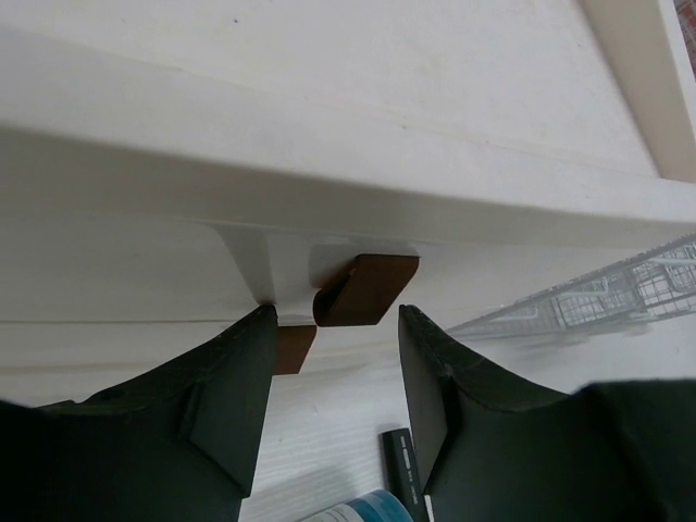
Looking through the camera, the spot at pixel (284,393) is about 31 cm away.
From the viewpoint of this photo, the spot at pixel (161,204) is 7 cm away.
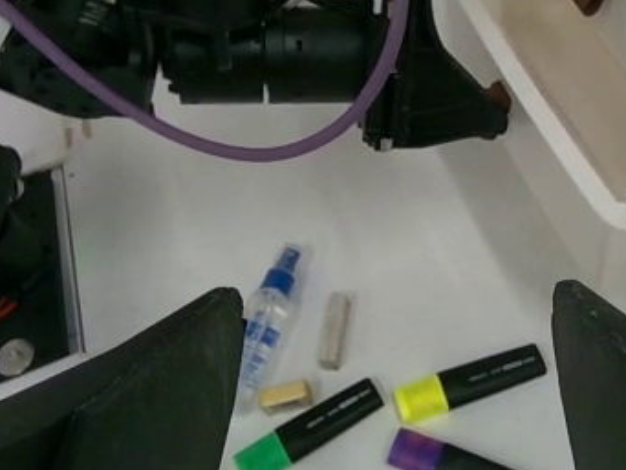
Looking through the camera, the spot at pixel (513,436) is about 47 cm away.
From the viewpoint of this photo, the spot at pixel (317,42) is 39 cm away.
